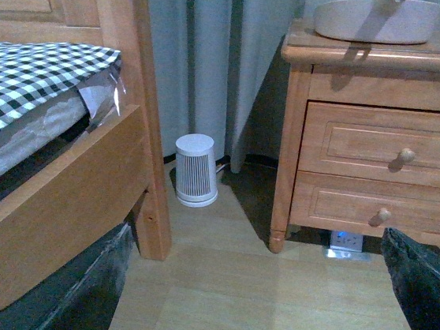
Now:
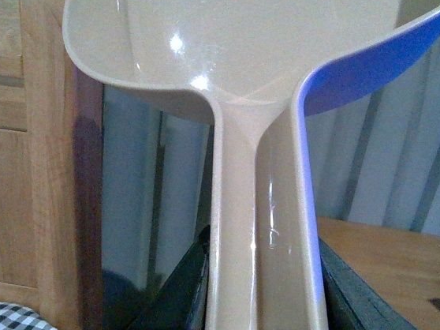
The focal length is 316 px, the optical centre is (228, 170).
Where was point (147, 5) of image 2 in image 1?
out of view
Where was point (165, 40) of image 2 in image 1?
out of view
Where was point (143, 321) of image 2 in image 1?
on the gripper
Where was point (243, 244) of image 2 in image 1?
moved
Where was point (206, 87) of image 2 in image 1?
out of view
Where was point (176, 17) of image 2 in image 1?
out of view
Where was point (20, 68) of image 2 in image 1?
out of view
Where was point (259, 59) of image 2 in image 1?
out of view
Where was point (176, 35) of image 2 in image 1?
out of view
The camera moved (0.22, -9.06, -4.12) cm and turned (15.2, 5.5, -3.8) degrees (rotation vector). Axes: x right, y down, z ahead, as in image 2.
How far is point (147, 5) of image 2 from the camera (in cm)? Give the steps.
In image 1: out of view, so can't triangulate
Estimated depth ~ 21.8 cm
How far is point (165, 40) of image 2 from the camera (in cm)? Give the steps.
In image 1: out of view, so can't triangulate
Estimated depth ~ 21.0 cm
